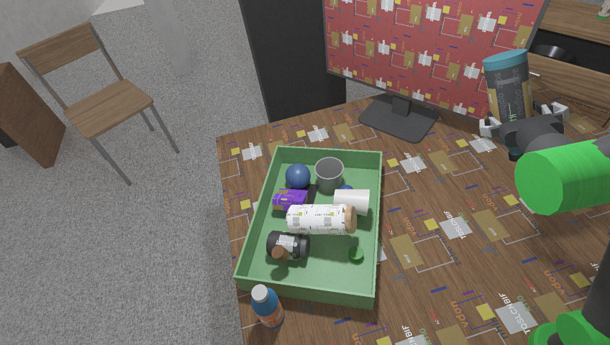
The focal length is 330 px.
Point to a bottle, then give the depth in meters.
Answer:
(509, 90), 0.573 meters

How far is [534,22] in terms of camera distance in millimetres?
685

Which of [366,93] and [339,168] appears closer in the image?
[339,168]

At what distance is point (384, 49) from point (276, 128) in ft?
1.380

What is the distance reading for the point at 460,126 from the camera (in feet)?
3.413

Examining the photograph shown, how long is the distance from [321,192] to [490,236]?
42.8cm

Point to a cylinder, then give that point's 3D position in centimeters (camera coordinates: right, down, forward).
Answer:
(280, 254), at (-5.3, 17.9, 73.0)

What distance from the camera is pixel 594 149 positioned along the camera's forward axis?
0.354 meters

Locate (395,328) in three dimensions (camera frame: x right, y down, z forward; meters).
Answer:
(0.188, 0.321, 0.685)

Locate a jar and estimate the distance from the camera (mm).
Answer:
(321,219), 728 mm

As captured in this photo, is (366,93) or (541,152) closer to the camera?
(541,152)

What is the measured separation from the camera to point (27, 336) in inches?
64.74

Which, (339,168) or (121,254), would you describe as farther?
(121,254)

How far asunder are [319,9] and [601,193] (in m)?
1.480

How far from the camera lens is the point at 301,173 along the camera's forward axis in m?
0.890

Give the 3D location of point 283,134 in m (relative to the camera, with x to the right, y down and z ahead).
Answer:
(-0.073, -0.128, 1.104)

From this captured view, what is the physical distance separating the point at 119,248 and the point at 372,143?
1.644 metres

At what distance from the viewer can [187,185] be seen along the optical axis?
7.146 ft

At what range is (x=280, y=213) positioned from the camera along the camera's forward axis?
897 mm

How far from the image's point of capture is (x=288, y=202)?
2.775ft

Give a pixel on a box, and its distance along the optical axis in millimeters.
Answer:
(289, 198), 853 millimeters
